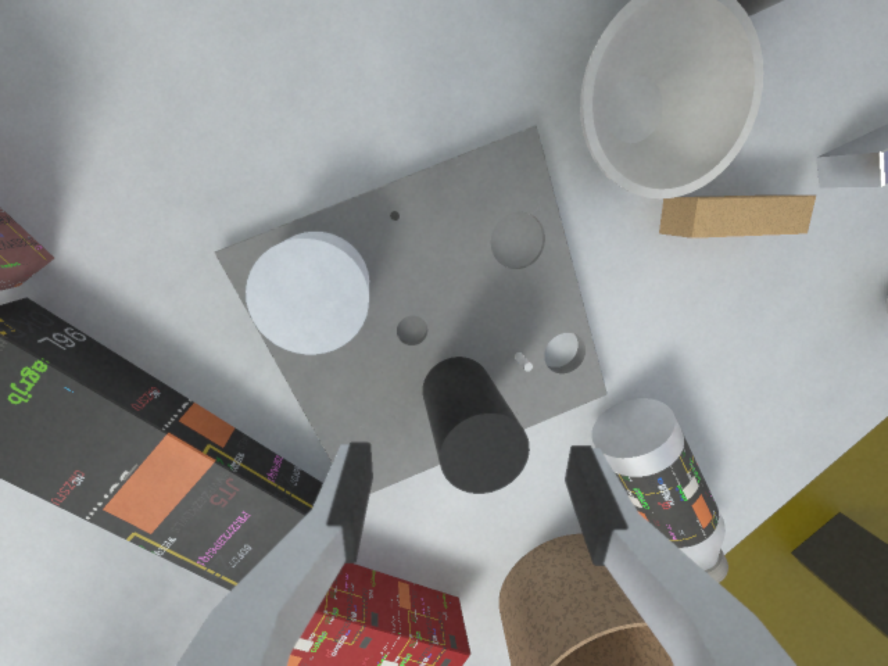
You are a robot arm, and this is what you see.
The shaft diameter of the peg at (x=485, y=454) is 3.9 centimetres.
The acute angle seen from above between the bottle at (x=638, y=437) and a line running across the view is 58°.
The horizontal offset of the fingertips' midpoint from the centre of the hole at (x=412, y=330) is 1.4 centimetres.
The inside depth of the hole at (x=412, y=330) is 0.6 centimetres.
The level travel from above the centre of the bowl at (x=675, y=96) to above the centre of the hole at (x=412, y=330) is 16.0 centimetres.
